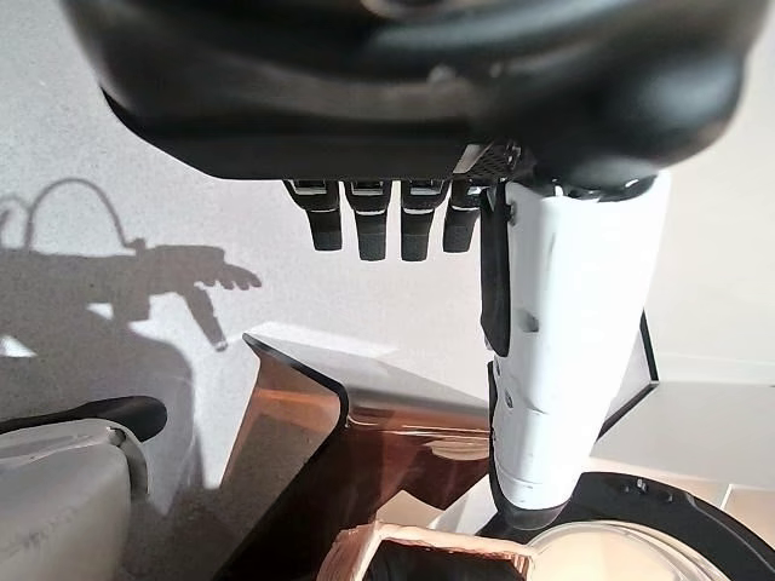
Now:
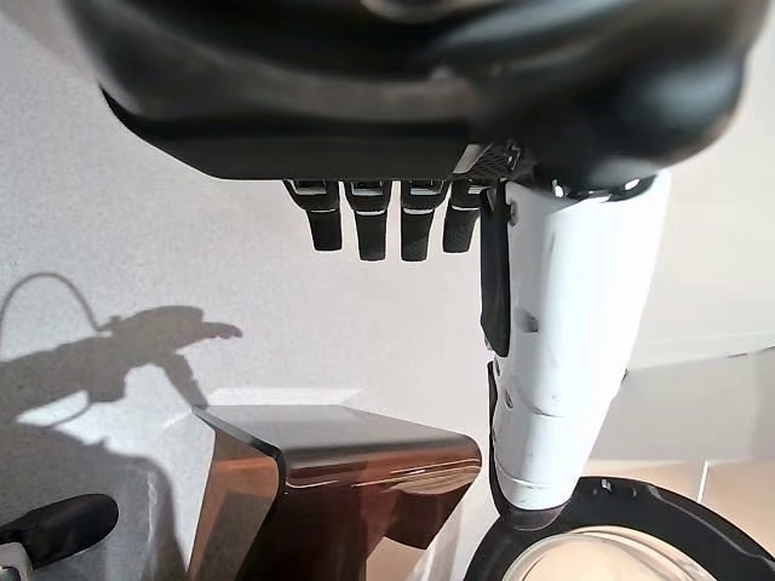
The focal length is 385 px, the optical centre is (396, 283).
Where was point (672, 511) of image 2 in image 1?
[706, 521]
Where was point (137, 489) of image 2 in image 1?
[184, 400]
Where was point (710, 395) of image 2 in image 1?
[744, 420]
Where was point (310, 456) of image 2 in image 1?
[367, 397]
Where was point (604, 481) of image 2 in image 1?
[640, 480]
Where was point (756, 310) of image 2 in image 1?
out of view
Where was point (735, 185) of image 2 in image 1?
out of view
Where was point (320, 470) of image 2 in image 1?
[375, 411]
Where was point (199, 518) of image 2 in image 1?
[235, 437]
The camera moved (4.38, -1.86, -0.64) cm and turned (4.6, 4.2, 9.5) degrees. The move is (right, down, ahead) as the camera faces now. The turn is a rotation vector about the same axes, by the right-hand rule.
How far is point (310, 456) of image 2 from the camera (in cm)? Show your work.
Match in image 1: (367, 397)
Lens distortion: small
Without the rotation = (367, 397) rotated by (-4.6, -4.2, -9.5) degrees = (360, 438)
Shift in x = 360 - 310 = 50 px
Pixels from centre = 360 - 396 = -36 px
Depth = (focal length * move right - pixels from centre * move ahead) / shift = (385 * 4.38 - (-36) * (-0.64)) / 50 = (1686.3 - 23.04) / 50 = 1663.26 / 50 = 33.3 cm
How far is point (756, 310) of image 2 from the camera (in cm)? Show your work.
Match in image 1: out of view, so can't triangulate
Depth: about 146.5 cm
